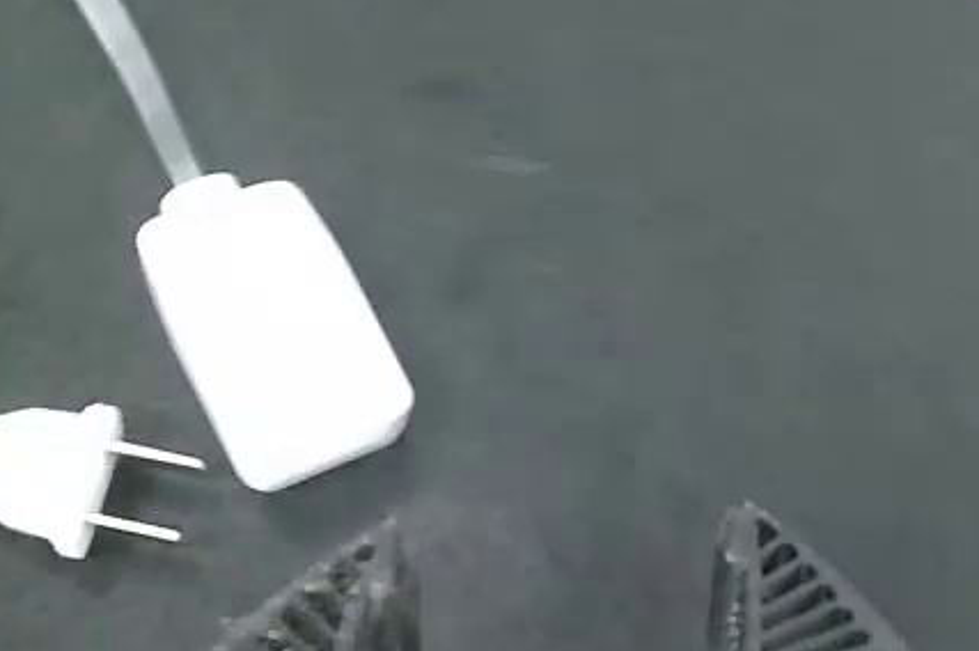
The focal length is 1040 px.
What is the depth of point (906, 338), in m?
0.230
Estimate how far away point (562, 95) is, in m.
0.224
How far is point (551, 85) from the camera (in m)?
0.224
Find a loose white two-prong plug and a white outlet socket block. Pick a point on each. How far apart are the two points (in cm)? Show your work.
Loose white two-prong plug: pixel (10, 468), depth ~ 16.7 cm
White outlet socket block: pixel (271, 328), depth ~ 17.5 cm
Offset in the image plane ~ 4.6 cm
Depth offset = 17.5 - 16.7 = 0.8 cm
Distance = sqrt(offset in the image plane**2 + depth offset**2) = sqrt(4.6**2 + 0.8**2) = 4.7 cm
